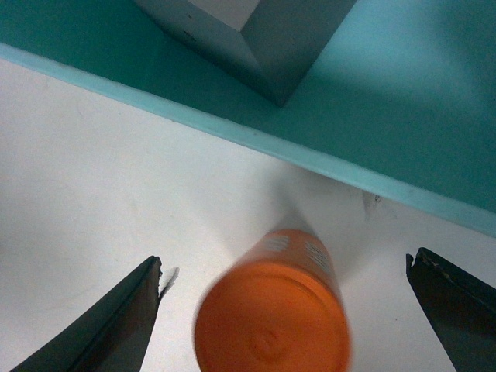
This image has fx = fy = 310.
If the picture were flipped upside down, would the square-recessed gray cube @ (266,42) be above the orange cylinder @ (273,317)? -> No.
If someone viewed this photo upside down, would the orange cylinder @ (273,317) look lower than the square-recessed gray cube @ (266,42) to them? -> No.
